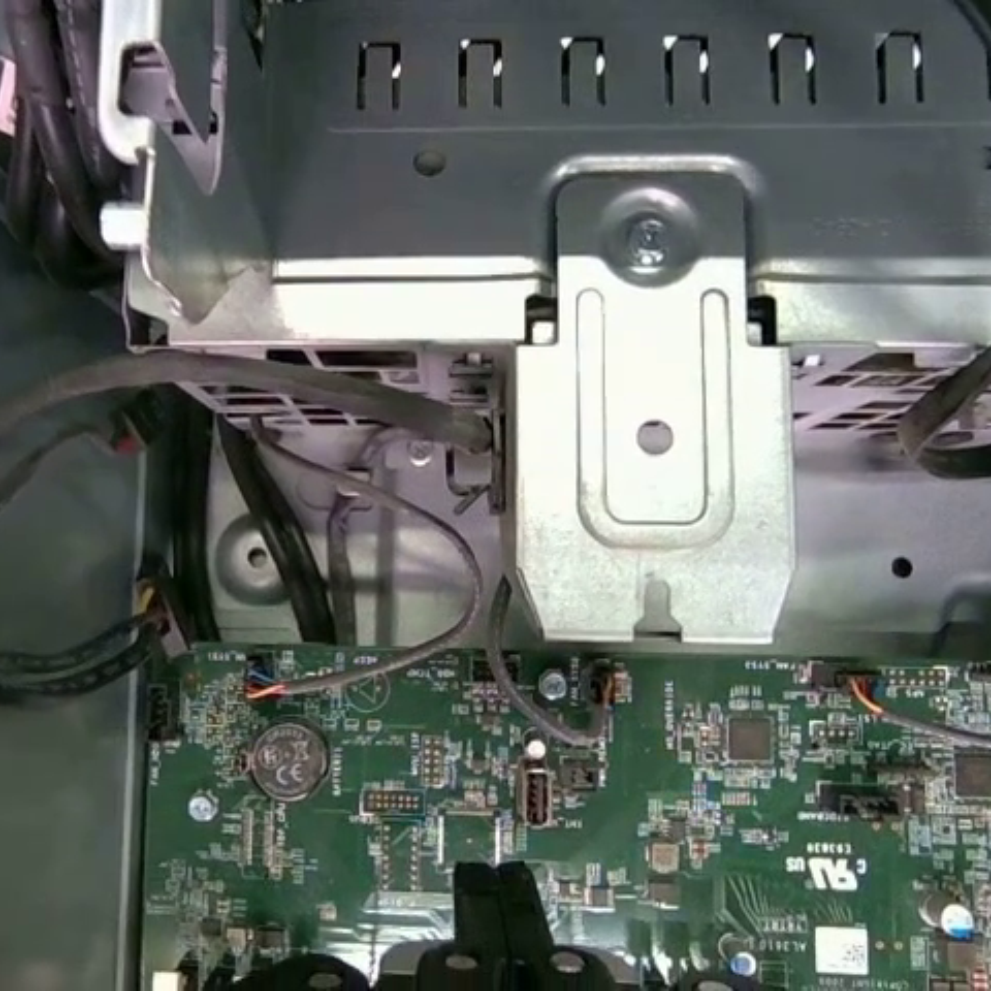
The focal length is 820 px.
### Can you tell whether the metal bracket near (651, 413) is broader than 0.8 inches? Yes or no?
yes

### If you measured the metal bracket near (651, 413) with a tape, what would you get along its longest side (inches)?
3.1 inches

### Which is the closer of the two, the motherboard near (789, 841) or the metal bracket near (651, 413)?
the metal bracket

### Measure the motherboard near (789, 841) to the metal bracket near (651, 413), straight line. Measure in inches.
5.7 inches

